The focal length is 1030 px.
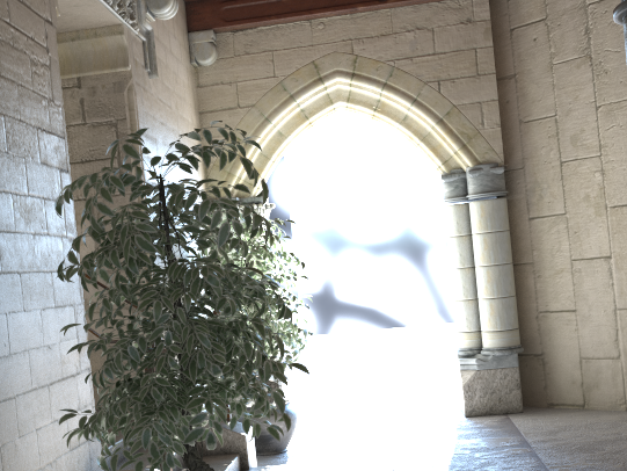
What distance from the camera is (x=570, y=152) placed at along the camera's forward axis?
7.24 meters

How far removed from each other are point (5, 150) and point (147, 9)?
2.69 m

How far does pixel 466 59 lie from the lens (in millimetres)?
7438

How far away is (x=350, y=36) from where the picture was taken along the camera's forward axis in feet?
24.6

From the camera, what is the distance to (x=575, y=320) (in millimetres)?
7264

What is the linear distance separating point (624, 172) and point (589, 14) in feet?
3.53

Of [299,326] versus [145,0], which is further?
[299,326]

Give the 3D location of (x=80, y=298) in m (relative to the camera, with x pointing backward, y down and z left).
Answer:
(-4.13, 0.26, 0.95)

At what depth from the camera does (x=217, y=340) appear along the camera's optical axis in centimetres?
306

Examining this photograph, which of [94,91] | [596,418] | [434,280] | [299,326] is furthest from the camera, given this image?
[434,280]

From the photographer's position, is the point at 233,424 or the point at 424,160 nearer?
the point at 233,424

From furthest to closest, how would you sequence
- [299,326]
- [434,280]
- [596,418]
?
1. [434,280]
2. [596,418]
3. [299,326]

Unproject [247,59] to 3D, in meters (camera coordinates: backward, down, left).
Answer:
(-7.55, -1.27, 0.49)

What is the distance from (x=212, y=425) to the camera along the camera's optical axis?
3191mm

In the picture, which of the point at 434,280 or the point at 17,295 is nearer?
the point at 17,295

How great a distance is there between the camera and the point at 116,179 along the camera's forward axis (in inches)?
117

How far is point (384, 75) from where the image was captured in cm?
747

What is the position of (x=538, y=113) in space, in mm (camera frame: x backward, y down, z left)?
(-7424, -846, -1561)

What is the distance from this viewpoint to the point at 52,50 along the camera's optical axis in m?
4.14

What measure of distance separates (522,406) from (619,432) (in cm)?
113

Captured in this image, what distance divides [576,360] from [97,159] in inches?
145

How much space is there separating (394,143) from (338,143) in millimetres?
493

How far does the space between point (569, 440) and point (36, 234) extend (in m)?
3.69
